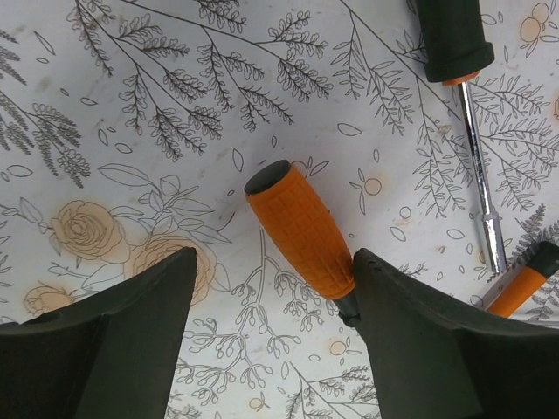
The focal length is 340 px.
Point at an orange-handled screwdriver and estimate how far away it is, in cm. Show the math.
Location: (301, 229)
Endpoints: (289, 261), (337, 227)
Apparent size = sqrt((337 - 289)^2 + (261 - 227)^2) = 59 px
True size: about 2.4 cm
Depth = focal length * true size / apparent size = 340 * 2.4 / 59 = 13.8 cm
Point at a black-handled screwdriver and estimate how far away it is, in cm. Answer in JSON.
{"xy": [450, 35], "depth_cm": 12.5}
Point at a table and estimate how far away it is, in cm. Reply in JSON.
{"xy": [122, 131], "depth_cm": 13.7}
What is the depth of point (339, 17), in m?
0.14
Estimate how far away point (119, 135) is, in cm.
13.7
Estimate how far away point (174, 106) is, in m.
0.14
